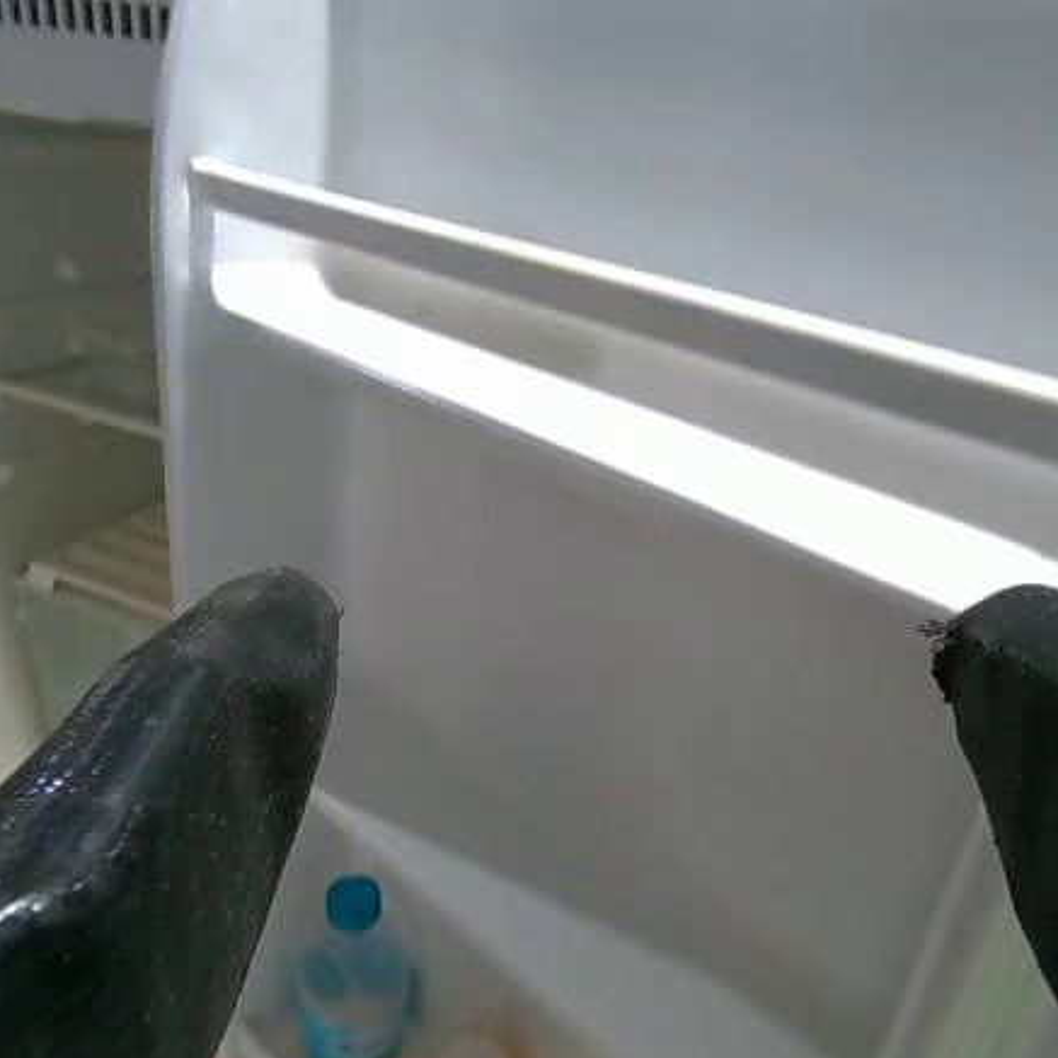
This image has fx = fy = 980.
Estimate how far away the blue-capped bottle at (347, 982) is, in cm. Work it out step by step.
True size ~ 7.3 cm
Edge pixels: (291, 1005), (413, 957)
Size in the image = sqrt((413 - 291)**2 + (1005 - 957)**2) = 131 px
Depth = focal length * true size / size in the image = 980 * 7.3 / 131 = 54.6 cm
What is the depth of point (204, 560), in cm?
41.9
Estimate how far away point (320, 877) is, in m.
0.518
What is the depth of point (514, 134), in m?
0.333
